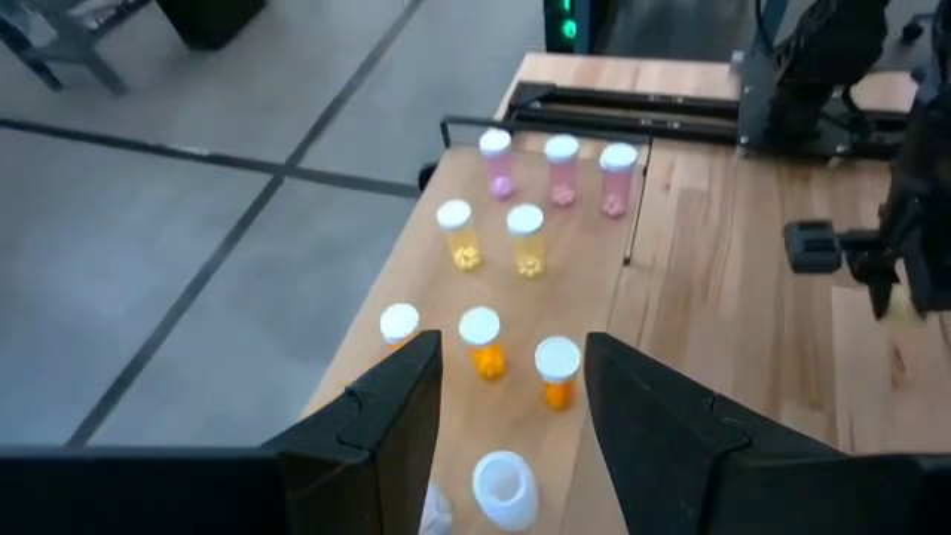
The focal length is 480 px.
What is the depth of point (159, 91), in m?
2.75
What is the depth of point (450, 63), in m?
2.44
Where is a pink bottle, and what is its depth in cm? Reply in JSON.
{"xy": [562, 143], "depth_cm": 39.2}
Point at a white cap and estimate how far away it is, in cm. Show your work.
Position in the image: (556, 351)
Opposite edges: (557, 336), (557, 382)
Apparent size = 382 - 336 = 46 px
Actual size ≈ 2.8 cm
Distance = focal length · actual size / apparent size = 480 · 2.8 / 46 = 29.2 cm
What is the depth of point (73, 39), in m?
2.59
